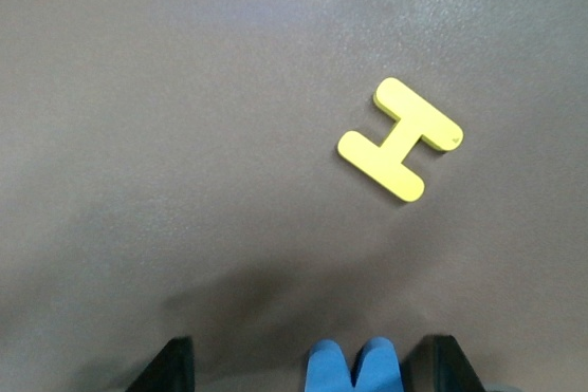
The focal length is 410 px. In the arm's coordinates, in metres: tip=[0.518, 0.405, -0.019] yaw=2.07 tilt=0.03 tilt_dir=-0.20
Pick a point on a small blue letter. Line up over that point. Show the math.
Small blue letter: at (330, 387)
Where the gripper would land: (313, 342)
Offset right in the picture ≈ 0.007 m
Offset up in the picture ≈ -0.004 m
Picture right, in the arm's axes = (cos(yaw), sin(yaw)) = (cos(2.07), sin(2.07)) = (-0.479, 0.878)
Picture up, in the arm's axes = (-sin(yaw), cos(yaw)) = (-0.878, -0.479)
Move = offset right × picture right + offset up × picture up = 0.007 × (-0.479, 0.878) + (-0.004) × (-0.878, -0.479) = (0.000, 0.008) m
Goal = tip + move = (0.518, 0.405) + (0.000, 0.008) = (0.518, 0.413) m
Length of the move = √(0.000² + 0.008²) = 0.008 m
Lined up before moving (within 0.02 m)? 0.008 < 0.02, so yes
